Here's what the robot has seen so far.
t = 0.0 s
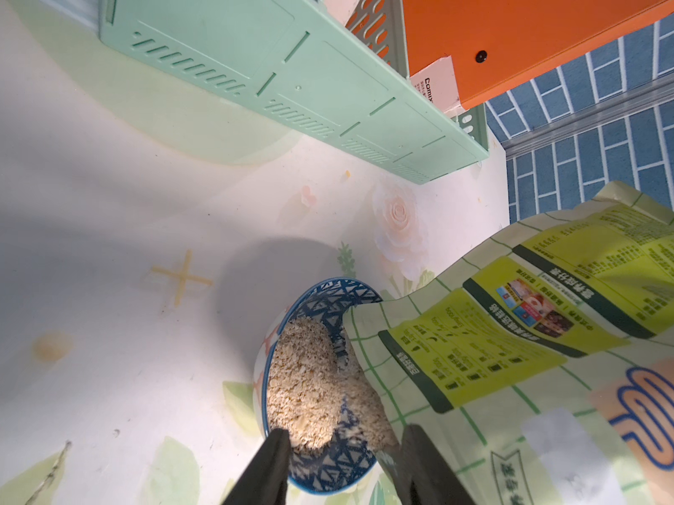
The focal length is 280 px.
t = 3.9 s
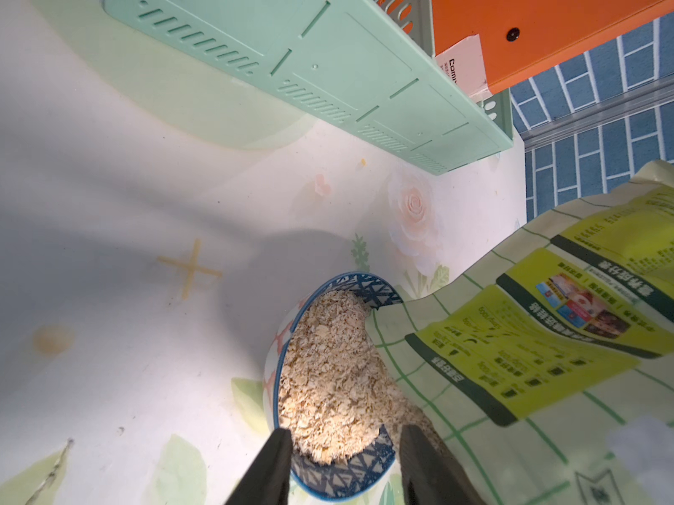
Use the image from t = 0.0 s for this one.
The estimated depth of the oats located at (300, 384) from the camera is 188 millimeters.
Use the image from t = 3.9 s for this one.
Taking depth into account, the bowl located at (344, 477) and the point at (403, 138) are 256 millimeters apart.
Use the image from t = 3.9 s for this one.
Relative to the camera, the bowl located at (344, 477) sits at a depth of 160 millimeters.
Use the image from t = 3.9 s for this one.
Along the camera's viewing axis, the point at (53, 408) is 120 millimeters out.
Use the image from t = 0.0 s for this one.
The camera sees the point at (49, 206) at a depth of 138 millimeters.
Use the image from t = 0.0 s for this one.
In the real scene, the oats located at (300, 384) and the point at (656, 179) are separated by 727 millimeters, point to point.
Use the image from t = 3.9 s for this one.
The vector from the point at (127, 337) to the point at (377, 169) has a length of 231 millimeters.
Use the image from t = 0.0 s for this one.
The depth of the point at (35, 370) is 126 millimeters.
